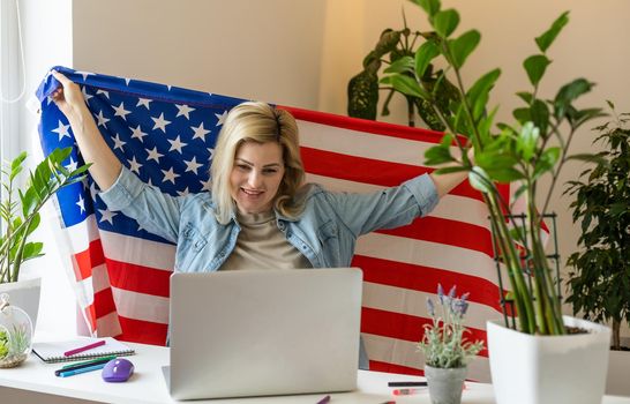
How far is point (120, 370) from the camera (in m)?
1.772
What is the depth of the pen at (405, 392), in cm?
170.8
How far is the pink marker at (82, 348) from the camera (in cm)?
201.4
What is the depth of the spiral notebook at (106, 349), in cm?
201.6
